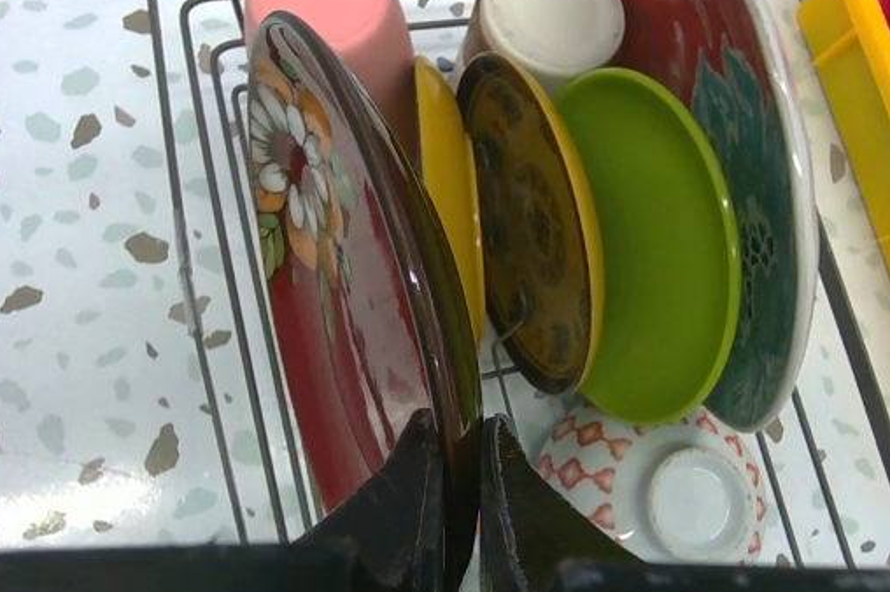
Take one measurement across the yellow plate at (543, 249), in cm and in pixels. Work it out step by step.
True size ≈ 13.6 cm
Edges: (514, 63), (560, 391)
Size in the image = √((560 − 514)² + (391 − 63)²) = 331 px
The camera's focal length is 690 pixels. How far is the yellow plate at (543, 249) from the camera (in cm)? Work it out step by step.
Depth = focal length × true size / size in the image = 690 × 13.6 / 331 = 28.4 cm
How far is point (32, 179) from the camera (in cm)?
34.2
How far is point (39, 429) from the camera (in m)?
0.321
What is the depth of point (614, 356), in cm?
30.8
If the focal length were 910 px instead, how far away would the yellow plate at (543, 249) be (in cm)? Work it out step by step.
Depth = focal length × true size / size in the image = 910 × 13.6 / 331 = 37.4 cm
